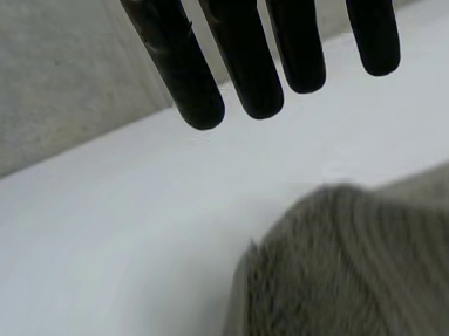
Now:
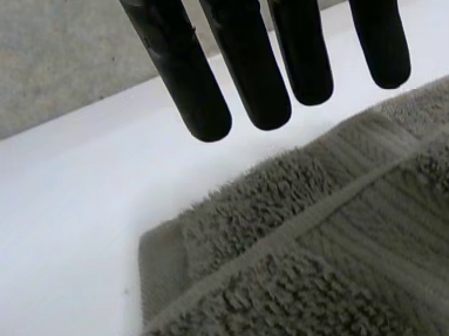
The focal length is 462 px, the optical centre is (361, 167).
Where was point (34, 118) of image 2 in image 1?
out of view
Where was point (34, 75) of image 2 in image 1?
out of view
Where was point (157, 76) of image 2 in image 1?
[8, 176]
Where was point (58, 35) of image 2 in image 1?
out of view
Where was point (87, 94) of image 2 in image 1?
out of view
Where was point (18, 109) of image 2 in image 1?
out of view
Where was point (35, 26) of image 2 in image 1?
out of view
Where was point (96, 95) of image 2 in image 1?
out of view
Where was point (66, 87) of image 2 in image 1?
out of view
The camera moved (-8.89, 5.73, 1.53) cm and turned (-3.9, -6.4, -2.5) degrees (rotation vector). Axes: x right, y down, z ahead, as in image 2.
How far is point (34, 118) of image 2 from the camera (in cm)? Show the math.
Match in image 1: out of view, so can't triangulate
Depth: about 44.5 cm
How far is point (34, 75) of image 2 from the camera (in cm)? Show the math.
Match in image 1: out of view, so can't triangulate
Depth: about 43.7 cm
